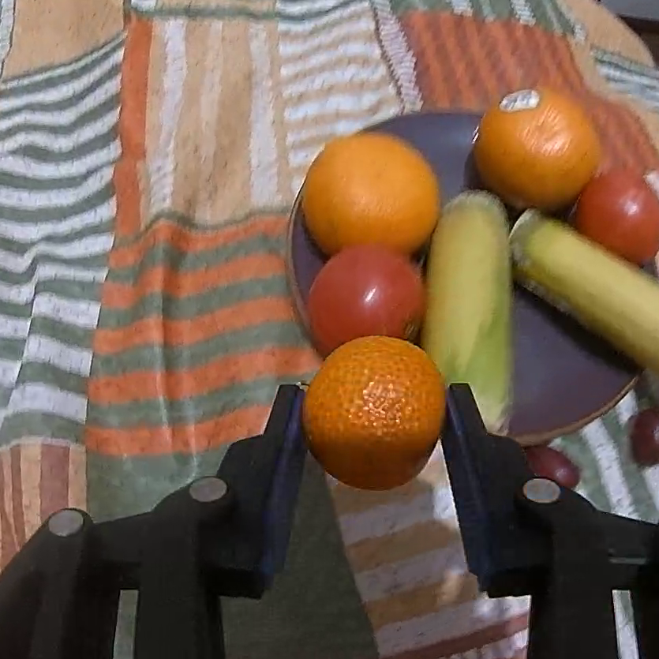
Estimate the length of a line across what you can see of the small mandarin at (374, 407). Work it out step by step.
Physical span: about 3.6 cm
Endpoints: (358, 488), (388, 337)
Apparent span = sqrt((388 - 358)^2 + (488 - 337)^2) = 154 px
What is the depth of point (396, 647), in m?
0.142
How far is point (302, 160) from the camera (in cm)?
26.7
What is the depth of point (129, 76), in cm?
27.1
